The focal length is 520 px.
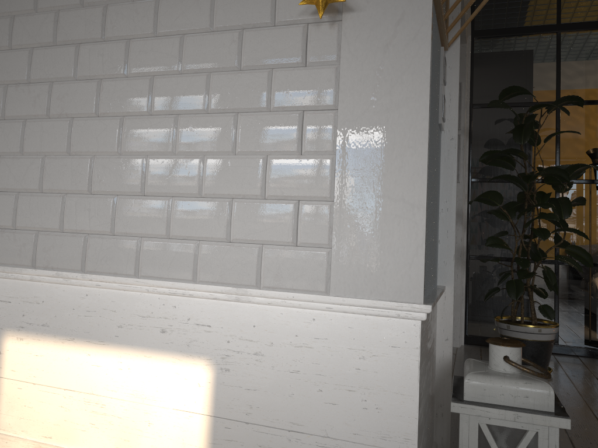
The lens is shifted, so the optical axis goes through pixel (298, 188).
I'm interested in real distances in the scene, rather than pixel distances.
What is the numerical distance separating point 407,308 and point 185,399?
0.67 metres

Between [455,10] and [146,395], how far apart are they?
162cm

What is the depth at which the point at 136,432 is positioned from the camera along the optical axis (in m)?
1.46

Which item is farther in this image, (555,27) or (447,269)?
(555,27)

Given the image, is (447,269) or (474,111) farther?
(474,111)

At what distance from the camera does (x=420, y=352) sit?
4.10 ft

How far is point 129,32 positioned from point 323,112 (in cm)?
68

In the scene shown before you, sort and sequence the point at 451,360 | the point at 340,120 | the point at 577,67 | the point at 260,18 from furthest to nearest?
1. the point at 577,67
2. the point at 451,360
3. the point at 260,18
4. the point at 340,120

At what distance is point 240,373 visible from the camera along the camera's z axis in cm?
138

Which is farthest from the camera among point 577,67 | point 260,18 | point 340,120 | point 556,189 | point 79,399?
point 577,67

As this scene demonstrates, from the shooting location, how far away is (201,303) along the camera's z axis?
4.72ft

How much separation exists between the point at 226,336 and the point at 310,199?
0.44 meters

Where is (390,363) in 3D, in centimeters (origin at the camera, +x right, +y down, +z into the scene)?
(22, 43, 126)

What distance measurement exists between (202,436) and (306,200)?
2.30 ft

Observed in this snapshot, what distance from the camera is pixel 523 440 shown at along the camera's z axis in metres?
1.33

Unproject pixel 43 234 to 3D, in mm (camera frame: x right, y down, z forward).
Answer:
(-797, 142, 1612)

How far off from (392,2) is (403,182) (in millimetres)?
467

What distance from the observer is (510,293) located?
2.97m

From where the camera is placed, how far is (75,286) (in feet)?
5.19

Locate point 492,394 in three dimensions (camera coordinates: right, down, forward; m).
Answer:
(0.51, 0.55, 1.37)

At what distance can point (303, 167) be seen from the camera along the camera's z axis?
4.44 feet

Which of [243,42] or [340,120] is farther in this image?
[243,42]

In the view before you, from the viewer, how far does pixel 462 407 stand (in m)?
1.36
